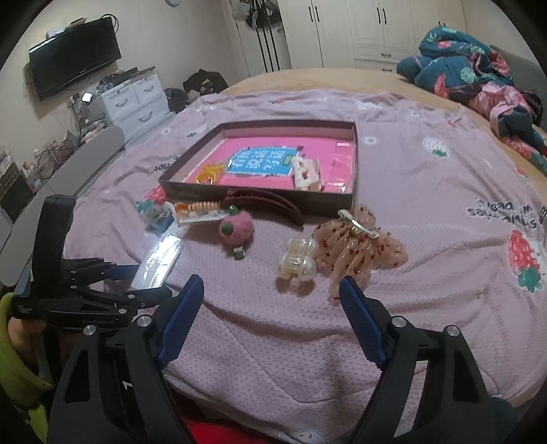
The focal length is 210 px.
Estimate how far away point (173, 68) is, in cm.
160.2
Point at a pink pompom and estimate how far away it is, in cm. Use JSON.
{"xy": [242, 230], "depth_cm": 22.0}
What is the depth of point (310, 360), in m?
0.139
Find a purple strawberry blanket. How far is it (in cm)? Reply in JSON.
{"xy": [270, 355], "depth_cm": 15.0}
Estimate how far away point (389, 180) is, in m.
0.264
